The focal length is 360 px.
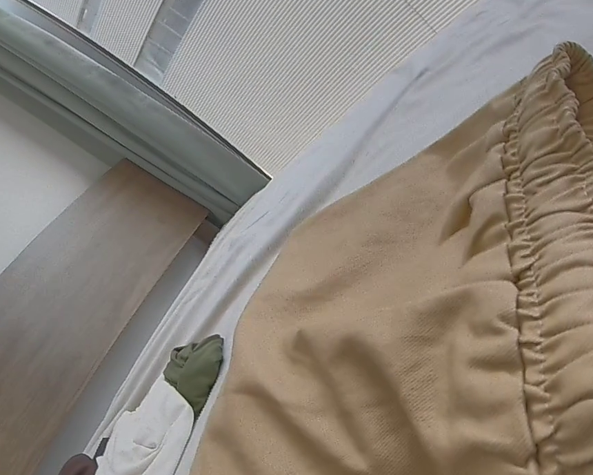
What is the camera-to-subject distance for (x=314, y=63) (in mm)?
1047

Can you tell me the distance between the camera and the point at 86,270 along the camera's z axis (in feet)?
3.184

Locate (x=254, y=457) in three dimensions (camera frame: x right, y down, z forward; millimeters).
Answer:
(-15, 84, 120)

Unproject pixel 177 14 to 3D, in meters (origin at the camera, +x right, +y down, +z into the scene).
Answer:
(-0.359, -0.741, 1.085)

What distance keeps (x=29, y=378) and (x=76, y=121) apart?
0.932 meters

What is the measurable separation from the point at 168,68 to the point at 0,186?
703 mm

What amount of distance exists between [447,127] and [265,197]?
73.2 centimetres

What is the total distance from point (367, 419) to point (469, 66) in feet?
1.421

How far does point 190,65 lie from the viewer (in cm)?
118.2

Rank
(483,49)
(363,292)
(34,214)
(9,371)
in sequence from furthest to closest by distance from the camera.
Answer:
(34,214), (9,371), (483,49), (363,292)

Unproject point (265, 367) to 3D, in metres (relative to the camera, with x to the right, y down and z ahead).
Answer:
(-0.013, 0.056, 0.147)

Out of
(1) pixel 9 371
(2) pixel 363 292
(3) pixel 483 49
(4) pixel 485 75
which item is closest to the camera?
(2) pixel 363 292

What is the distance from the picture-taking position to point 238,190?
4.142 feet

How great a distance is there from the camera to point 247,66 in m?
1.126

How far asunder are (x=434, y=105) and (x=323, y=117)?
764 millimetres

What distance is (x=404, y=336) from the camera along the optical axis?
0.101 m

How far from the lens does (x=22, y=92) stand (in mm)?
1167

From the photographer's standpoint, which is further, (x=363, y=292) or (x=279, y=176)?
(x=279, y=176)

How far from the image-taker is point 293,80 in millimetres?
1099

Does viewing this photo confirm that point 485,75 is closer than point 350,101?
Yes

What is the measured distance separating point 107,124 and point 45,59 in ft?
1.061

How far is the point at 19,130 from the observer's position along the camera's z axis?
115.5 centimetres
